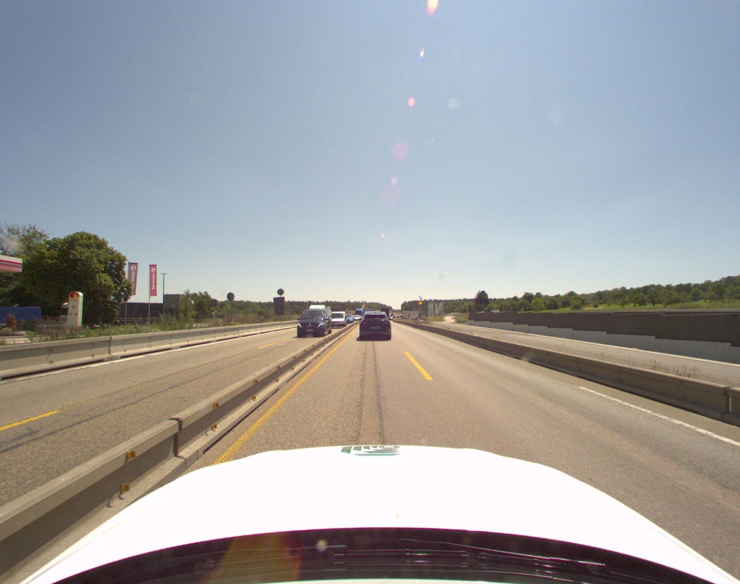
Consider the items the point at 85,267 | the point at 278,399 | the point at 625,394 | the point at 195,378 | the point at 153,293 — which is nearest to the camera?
the point at 278,399

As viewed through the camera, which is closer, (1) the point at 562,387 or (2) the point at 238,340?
(1) the point at 562,387

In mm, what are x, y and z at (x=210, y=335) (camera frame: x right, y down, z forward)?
(-8904, 2382, 19845)

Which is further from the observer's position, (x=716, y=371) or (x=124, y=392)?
(x=716, y=371)

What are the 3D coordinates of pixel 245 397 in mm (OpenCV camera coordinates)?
(-1922, 1603, 5437)

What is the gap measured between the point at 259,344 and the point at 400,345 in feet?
24.3

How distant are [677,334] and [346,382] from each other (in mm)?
53239

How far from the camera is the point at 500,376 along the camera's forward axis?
28.3 feet

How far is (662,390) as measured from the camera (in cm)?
654

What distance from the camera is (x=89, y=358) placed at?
11.3 metres

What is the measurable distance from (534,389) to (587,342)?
55.4 meters

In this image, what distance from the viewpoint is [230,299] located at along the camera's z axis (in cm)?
2562

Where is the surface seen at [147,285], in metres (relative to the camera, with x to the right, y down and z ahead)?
(-28.68, -0.73, 46.11)

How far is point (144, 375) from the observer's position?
30.1 feet

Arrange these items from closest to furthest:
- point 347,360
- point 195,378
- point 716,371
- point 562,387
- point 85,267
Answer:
1. point 562,387
2. point 195,378
3. point 347,360
4. point 716,371
5. point 85,267

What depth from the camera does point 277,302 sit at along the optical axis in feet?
131

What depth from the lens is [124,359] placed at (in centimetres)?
1254

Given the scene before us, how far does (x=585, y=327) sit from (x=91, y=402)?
7242 centimetres

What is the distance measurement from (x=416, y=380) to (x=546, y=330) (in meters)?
79.7

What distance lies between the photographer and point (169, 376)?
8.92 m

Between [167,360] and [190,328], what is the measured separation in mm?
6195

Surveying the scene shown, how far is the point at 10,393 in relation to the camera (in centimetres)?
278
